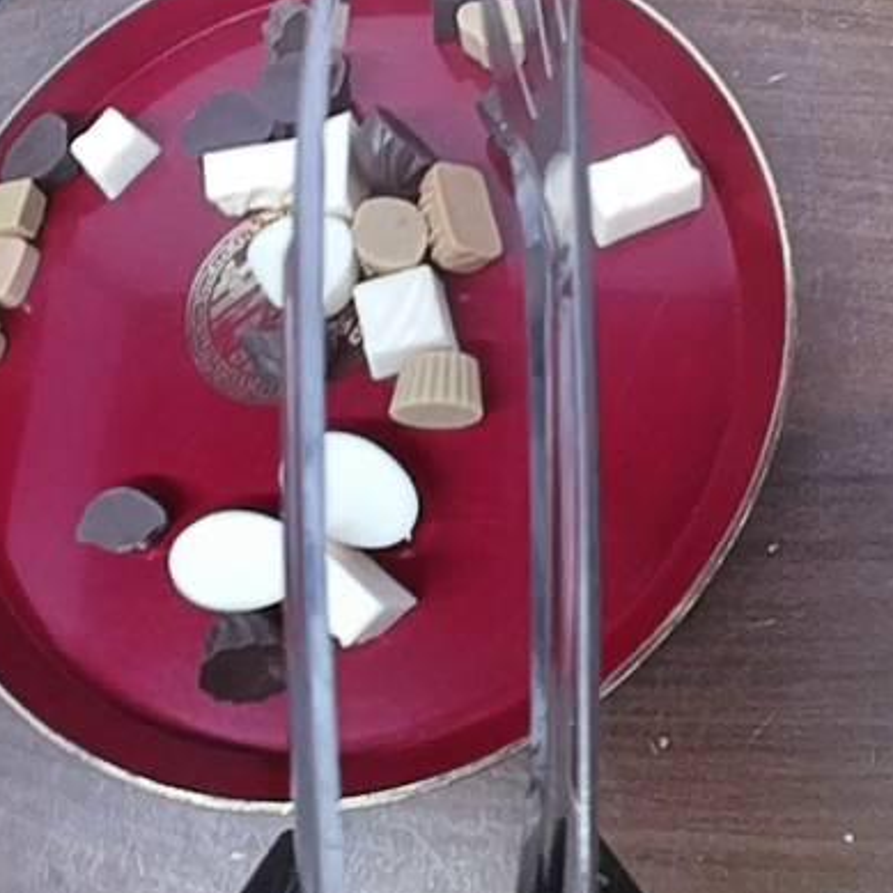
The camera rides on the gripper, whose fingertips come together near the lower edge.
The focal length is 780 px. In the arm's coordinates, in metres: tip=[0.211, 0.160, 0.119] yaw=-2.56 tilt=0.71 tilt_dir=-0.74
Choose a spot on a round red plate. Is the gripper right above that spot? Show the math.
Round red plate: at (97, 402)
Where the gripper would land: (526, 757)
Error right in the image ≈ -0.139 m
Error up in the image ≈ 0.111 m
Image right, in the arm's axes = (cos(yaw), sin(yaw)) = (cos(-2.56), sin(-2.56)) = (-0.836, -0.549)
Image up, in the arm's axes = (-sin(yaw), cos(yaw)) = (0.549, -0.836)
Move = error right × image right + error up × image up = -0.139 × (-0.836, -0.549) + 0.111 × (0.549, -0.836) = (0.177, -0.016) m
Goal = tip + move = (0.211, 0.160) + (0.177, -0.016) = (0.388, 0.144) m
Distance to move = √(0.177² + (-0.016)²) = 0.178 m
Lined up (within 0.02 m)? 0.178 ≥ 0.02, so no
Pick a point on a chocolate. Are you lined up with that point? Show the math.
Chocolate: at (393, 157)
Where the gripper would land: (526, 757)
Error right in the image ≈ -0.029 m
Error up in the image ≈ 0.171 m
Image right, in the arm's axes = (cos(yaw), sin(yaw)) = (cos(-2.56), sin(-2.56)) = (-0.836, -0.549)
Image up, in the arm's axes = (-sin(yaw), cos(yaw)) = (0.549, -0.836)
Move = error right × image right + error up × image up = -0.029 × (-0.836, -0.549) + 0.171 × (0.549, -0.836) = (0.118, -0.127) m
Goal = tip + move = (0.211, 0.160) + (0.118, -0.127) = (0.329, 0.033) m
Distance to move = √(0.118² + (-0.127)²) = 0.173 m
Lined up (within 0.02 m)? 0.173 ≥ 0.02, so no
